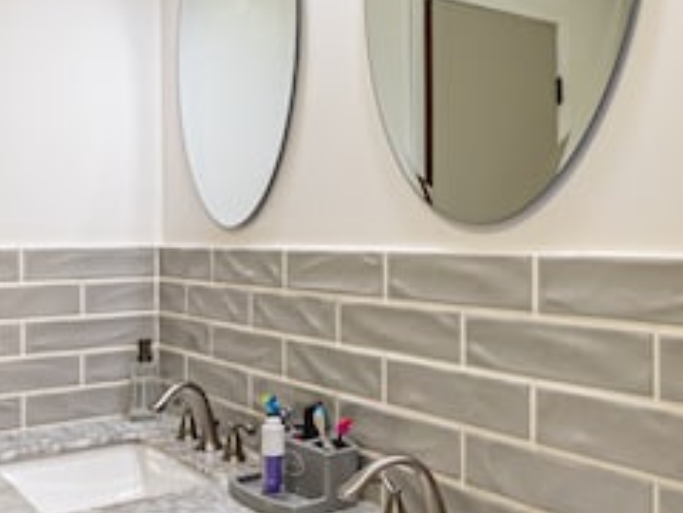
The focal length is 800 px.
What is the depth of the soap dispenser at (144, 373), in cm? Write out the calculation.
Endpoints: (146, 337), (142, 418)
Physical span ≈ 18.4 cm
Span in the image = √((146 - 142)² + (418 - 337)²) = 81 px
Depth = focal length × physical span / span in the image = 800 × 18.4 / 81 = 181.7 cm
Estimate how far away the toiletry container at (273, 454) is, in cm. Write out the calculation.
Endpoints: (273, 414), (273, 495)
Physical span ≈ 12.4 cm
Span in the image = 495 - 414 = 81 px
Depth = focal length × physical span / span in the image = 800 × 12.4 / 81 = 122.5 cm
